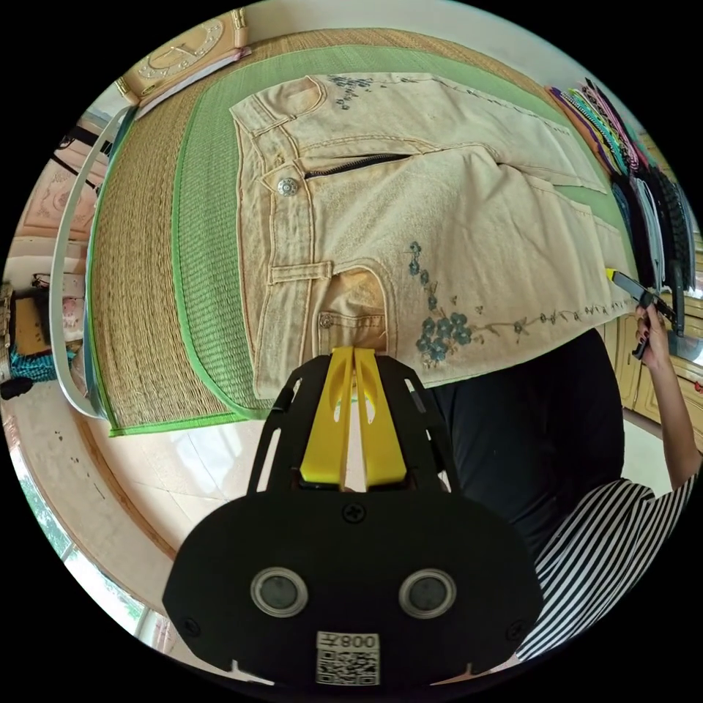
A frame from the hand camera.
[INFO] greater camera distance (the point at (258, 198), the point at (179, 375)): The point at (179, 375)
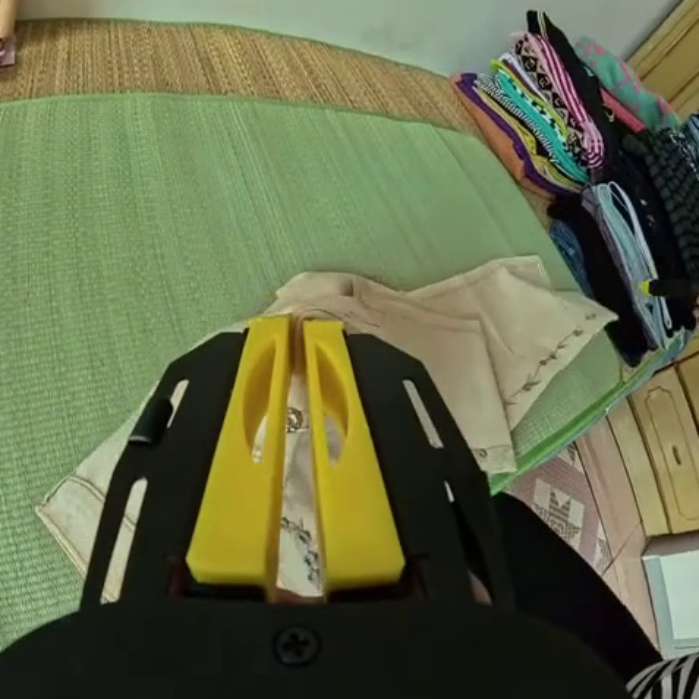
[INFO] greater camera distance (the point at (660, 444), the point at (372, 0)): The point at (660, 444)
